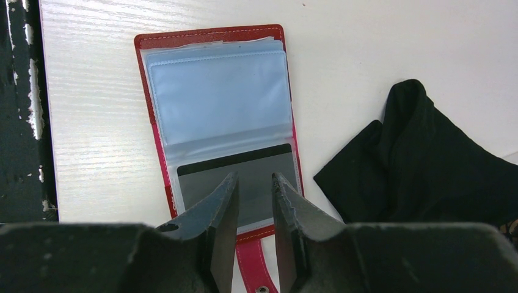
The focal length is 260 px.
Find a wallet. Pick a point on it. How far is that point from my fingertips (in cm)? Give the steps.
Where the fingertips would meet: at (254, 177), depth ~ 15.0 cm
Wallet: at (214, 69), depth ~ 17.8 cm
Forward = object depth - fingertip depth = 17.8 - 15.0 = 2.8 cm
Right of the fingertips ~ -2.7 cm
Down from the fingertips ~ -6.9 cm
Straight-line distance = sqrt(forward**2 + right**2 + down**2) = sqrt(2.8**2 + (-2.7)**2 + (-6.9)**2) = 7.9 cm
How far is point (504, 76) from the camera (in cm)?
28.0
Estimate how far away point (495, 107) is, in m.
0.281
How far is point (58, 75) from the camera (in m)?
0.160
